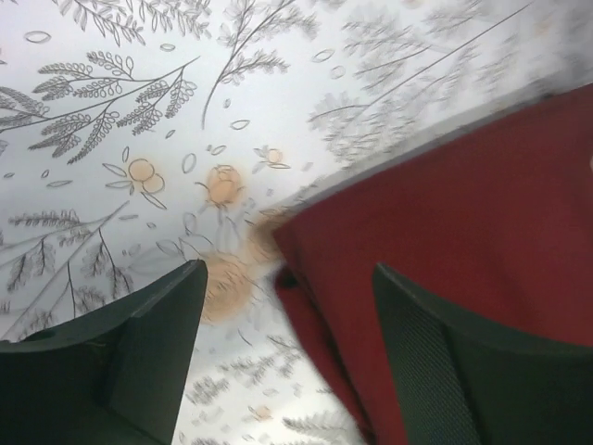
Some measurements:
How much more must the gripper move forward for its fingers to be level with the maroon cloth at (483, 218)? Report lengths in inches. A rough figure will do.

3

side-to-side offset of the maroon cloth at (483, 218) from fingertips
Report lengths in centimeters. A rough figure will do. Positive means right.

13

